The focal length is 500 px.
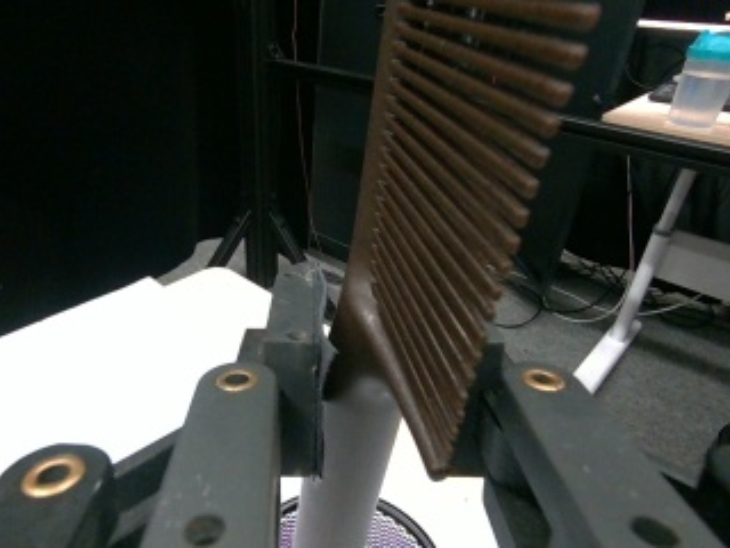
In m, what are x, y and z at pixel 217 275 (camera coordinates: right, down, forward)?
(-0.178, 0.001, 0.587)

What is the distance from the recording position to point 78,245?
1119mm

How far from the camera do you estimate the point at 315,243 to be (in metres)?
1.817

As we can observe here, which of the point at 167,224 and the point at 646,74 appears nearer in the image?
the point at 167,224

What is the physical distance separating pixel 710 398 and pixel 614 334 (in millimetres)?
277

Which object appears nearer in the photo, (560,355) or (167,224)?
(167,224)

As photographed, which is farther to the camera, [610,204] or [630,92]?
[610,204]

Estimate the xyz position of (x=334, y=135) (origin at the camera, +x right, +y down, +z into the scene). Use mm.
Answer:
(-102, -446, 1600)

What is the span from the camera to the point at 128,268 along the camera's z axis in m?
1.272

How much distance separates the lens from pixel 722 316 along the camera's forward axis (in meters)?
1.727

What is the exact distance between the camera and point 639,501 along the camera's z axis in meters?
0.053

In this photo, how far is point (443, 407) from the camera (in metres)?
0.073

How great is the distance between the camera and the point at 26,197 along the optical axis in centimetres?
97.6

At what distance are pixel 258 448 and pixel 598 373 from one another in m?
1.535

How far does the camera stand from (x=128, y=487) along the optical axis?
0.062 metres

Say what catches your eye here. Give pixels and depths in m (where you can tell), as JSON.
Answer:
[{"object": "brown wide-toothed comb", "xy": [459, 229]}, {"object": "bottle", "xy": [708, 74], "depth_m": 0.917}]

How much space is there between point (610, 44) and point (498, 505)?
4.609ft

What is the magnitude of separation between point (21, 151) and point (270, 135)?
628 mm
